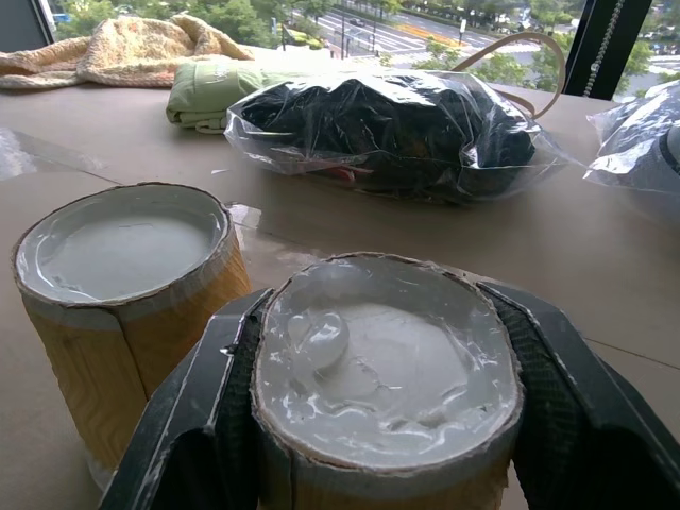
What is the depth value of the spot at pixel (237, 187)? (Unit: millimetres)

287 millimetres.

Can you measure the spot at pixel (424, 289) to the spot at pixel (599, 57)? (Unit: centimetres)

63.3 centimetres.

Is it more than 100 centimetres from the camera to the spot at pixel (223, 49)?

No.

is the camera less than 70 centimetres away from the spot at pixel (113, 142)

Yes.

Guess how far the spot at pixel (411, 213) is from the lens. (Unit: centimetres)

26.3 centimetres.

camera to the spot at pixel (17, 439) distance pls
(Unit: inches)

5.7 inches.

